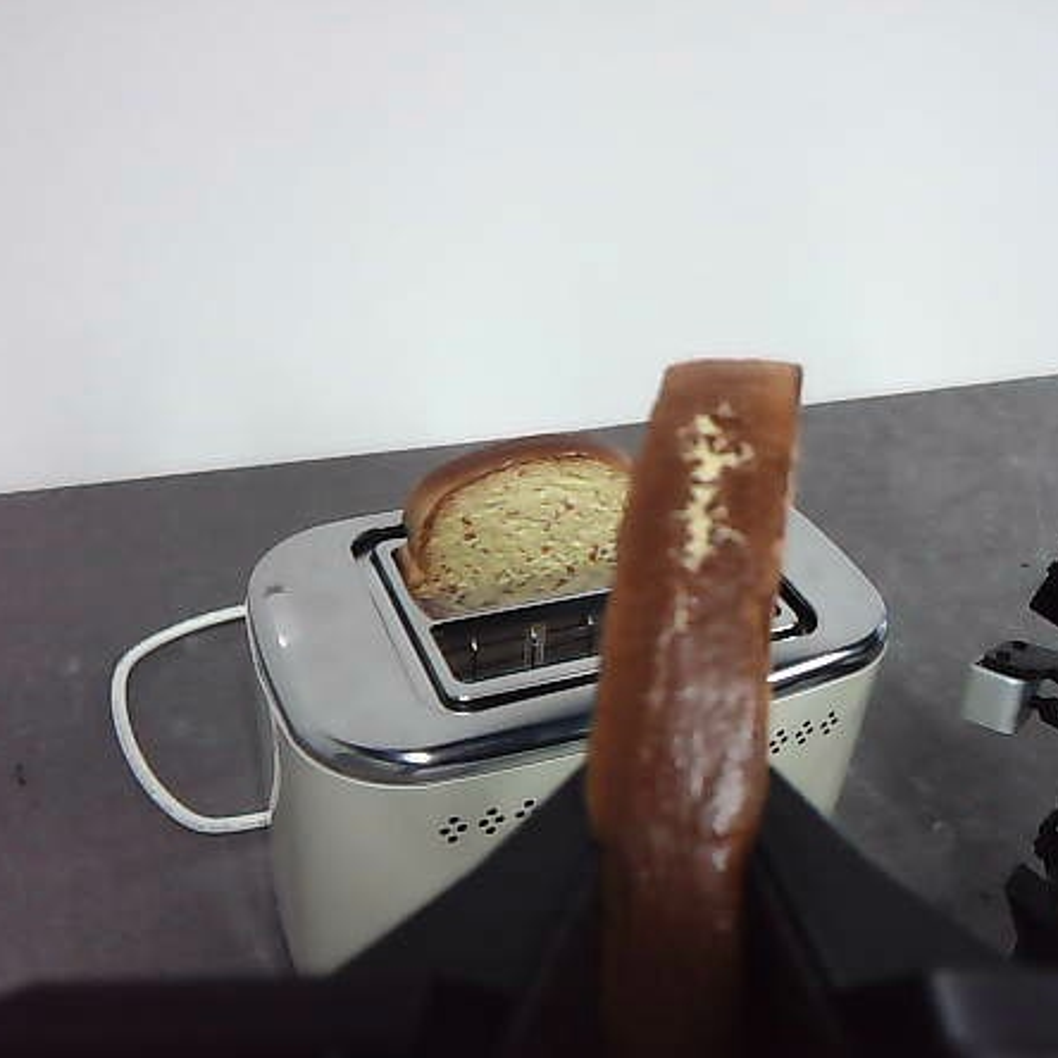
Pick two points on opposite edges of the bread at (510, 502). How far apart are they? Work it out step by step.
True size ≈ 6.5 cm
Opposite edges: (500, 443), (528, 598)
Size in pixels = sqrt((528 - 500)^2 + (598 - 443)^2) = 158 px
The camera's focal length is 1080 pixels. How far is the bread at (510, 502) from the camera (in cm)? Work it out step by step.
Depth = focal length * true size / size in pixels = 1080 * 6.5 / 158 = 44.4 cm
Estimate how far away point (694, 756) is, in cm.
9.5
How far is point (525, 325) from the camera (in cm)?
88.1
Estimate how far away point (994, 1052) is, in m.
0.053
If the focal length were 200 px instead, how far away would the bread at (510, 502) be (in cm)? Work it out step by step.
Depth = focal length * true size / size in pixels = 200 * 6.5 / 158 = 8.2 cm
